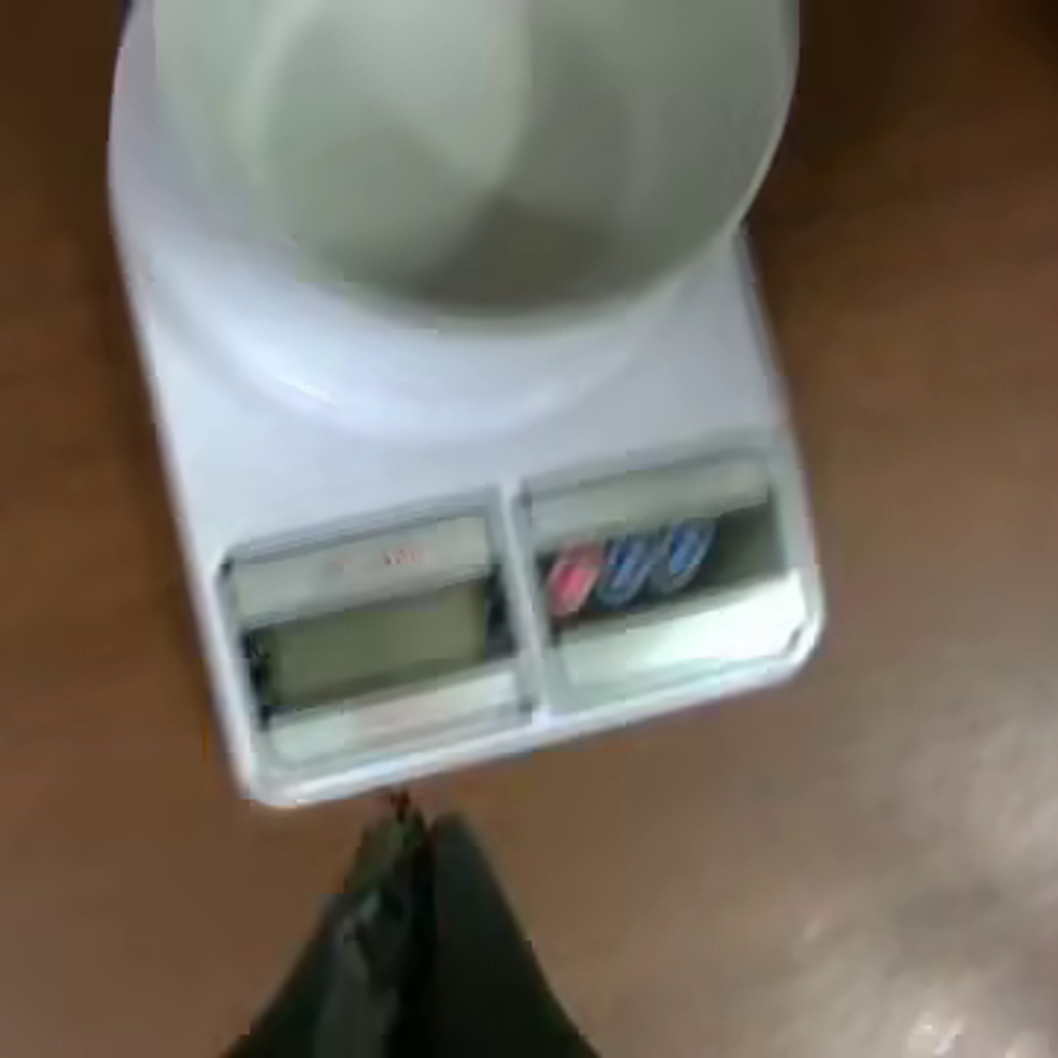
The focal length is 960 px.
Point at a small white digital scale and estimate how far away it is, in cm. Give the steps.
Position in the image: (501, 553)
Opposite edges: (160, 419), (755, 292)
Span in the image = √((755 − 160)² + (419 − 292)²) = 608 px
Actual span ≈ 15.3 cm
Distance = focal length × actual span ÷ span in the image = 960 × 15.3 ÷ 608 = 24.2 cm
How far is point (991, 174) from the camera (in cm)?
28.4
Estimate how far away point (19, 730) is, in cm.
23.8
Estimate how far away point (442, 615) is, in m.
0.23
